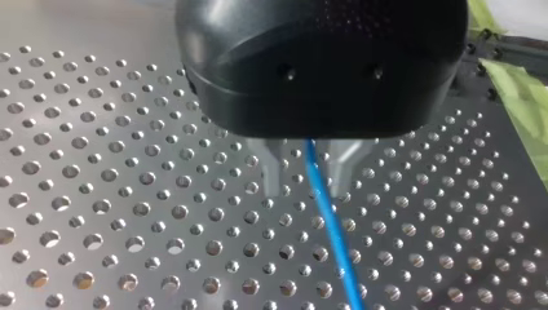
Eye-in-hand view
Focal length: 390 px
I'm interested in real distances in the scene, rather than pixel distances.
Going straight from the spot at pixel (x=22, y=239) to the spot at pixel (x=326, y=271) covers 6.1 in.
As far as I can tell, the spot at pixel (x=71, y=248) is 7.6 in from the camera.
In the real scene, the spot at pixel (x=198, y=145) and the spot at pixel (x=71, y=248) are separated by 3.6 in, point to point.
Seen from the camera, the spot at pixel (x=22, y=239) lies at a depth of 7.5 in.
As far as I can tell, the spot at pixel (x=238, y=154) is 9.8 in from the camera.
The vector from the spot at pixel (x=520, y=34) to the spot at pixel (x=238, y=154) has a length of 14.0 in.
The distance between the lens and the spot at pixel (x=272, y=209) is 9.1 in.
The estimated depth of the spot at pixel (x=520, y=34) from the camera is 16.5 in.
